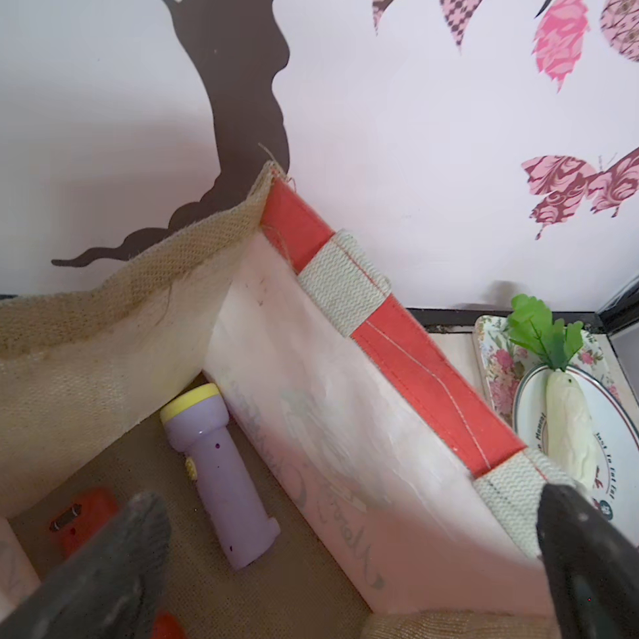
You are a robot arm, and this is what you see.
### Determine the lateral and vertical displacement of the end effector required to align it with the red flashlight at <81, 519> in the tool frame. Answer in m. Answer in a sentence.
Aligning the claw with the red flashlight at <81, 519> in the gripper frame takes 0.170 m left and 0.169 m down.

### Moving forward 0.4 m along where it's aimed, does the hand stay short of the lilac flashlight at <215, 470>? Answer yes or no.
No.

### Advance the TCP 0.25 m along its approach direction: would it remain short of the red flashlight at <81, 519>? Answer yes or no.
No.

### The lilac flashlight at <215, 470> — left of the gripper or not? Answer yes or no.
Yes.

